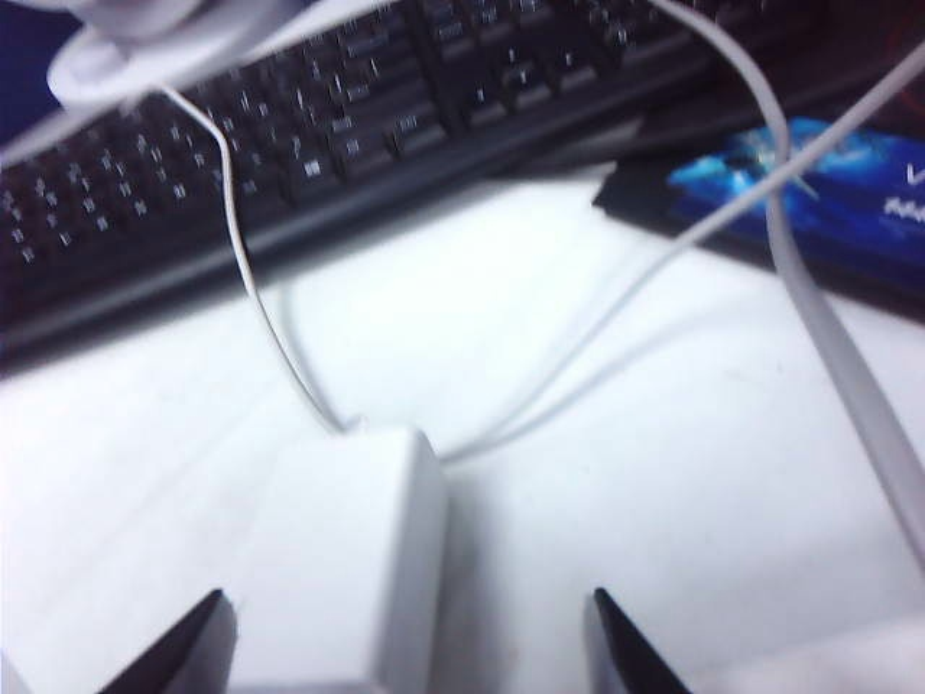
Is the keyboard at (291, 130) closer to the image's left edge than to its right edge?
yes

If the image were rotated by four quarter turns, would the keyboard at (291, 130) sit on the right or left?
left

